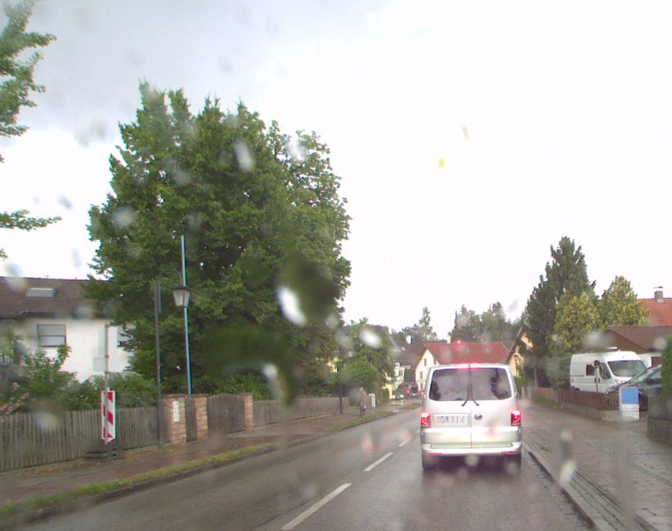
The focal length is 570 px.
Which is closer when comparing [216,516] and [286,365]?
[216,516]

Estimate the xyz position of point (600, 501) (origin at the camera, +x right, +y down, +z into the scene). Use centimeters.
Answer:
(312, 271, 596)

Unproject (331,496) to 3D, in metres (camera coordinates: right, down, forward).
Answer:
(-0.06, 3.21, 7.82)

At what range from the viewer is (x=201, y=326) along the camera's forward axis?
2296 cm

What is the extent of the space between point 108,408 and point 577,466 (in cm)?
1011

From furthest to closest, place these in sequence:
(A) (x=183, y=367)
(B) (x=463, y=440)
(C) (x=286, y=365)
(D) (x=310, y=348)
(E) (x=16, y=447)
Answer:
(D) (x=310, y=348) → (C) (x=286, y=365) → (A) (x=183, y=367) → (E) (x=16, y=447) → (B) (x=463, y=440)

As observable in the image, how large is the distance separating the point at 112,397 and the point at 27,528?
6.56 meters

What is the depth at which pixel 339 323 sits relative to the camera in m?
33.4

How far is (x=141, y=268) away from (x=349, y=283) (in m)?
16.4

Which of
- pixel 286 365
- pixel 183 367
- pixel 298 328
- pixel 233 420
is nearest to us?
pixel 233 420

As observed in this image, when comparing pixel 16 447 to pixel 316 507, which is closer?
pixel 316 507

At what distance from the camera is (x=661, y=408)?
12.0 m

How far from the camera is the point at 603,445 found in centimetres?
1132

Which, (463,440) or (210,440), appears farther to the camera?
(210,440)

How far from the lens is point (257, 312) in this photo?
72.2 feet

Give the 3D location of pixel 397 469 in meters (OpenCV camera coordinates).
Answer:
(1.04, 3.39, 9.28)

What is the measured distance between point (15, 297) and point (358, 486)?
36561 millimetres

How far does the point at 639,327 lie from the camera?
1067 inches

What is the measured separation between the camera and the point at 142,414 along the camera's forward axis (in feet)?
50.0

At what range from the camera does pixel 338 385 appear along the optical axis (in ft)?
173

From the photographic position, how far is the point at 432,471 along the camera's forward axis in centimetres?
941

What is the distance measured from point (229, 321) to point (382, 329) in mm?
41989

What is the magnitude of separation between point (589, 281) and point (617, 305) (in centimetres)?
251
